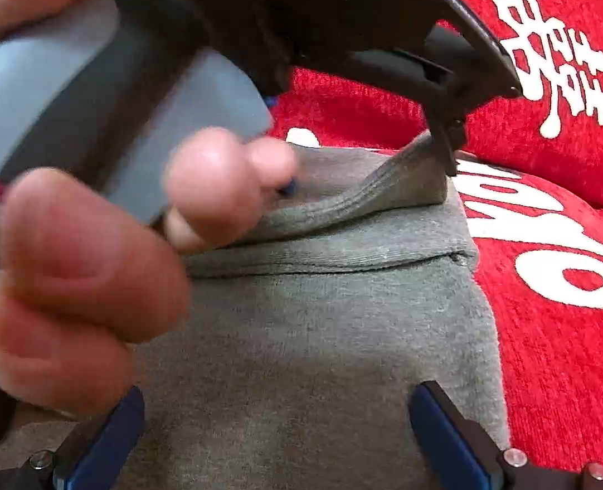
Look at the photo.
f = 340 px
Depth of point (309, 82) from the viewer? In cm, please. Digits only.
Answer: 32.5
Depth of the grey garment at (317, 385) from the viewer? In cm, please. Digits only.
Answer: 11.5
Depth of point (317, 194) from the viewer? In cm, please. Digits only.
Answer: 21.8
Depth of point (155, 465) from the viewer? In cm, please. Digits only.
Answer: 8.9
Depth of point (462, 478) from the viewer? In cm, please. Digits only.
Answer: 6.5
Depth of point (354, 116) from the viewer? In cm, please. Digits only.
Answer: 35.1
